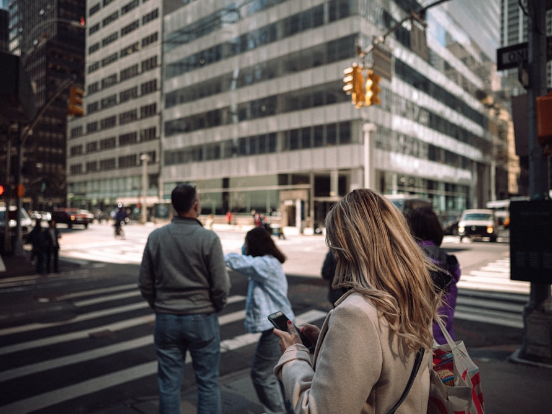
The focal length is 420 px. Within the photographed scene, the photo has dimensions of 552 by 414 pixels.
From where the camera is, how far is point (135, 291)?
35.1 feet

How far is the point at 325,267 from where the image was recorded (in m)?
5.57

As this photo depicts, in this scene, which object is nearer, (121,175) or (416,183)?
(416,183)

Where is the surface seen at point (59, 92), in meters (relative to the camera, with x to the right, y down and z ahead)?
(-8.87, -4.72, 17.42)

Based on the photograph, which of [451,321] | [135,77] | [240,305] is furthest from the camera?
[135,77]

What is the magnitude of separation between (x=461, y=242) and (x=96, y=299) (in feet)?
76.7

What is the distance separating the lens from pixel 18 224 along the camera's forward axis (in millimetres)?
18200

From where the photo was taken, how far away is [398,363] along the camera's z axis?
1.48 metres

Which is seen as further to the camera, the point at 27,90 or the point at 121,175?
the point at 121,175

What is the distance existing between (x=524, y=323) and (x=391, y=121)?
1422 inches

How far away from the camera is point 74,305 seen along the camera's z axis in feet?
29.9

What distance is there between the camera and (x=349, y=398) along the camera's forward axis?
1430 millimetres

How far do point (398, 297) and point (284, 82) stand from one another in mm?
41032

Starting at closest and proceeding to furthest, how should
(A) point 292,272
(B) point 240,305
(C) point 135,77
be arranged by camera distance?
(B) point 240,305, (A) point 292,272, (C) point 135,77

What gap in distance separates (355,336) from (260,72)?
144 ft

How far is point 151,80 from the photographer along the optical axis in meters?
59.1

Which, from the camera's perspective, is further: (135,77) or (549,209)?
(135,77)

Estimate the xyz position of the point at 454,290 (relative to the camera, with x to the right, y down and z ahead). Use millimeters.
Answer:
(1566, 731, 3699)

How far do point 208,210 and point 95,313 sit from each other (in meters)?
42.2

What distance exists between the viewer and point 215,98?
156 ft

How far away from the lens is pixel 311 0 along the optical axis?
127 feet

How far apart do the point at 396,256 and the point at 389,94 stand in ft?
133

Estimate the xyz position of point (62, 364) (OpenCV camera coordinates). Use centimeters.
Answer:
(-280, 206, 556)
